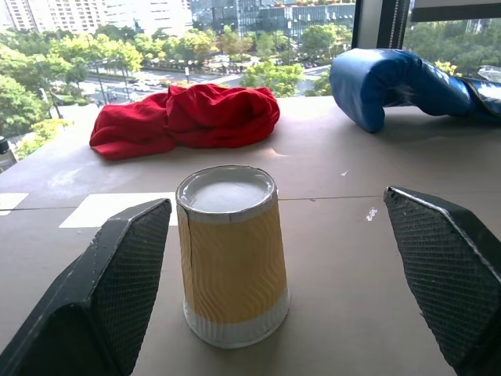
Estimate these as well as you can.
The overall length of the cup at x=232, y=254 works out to 4in.
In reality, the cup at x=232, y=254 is 2in wide.
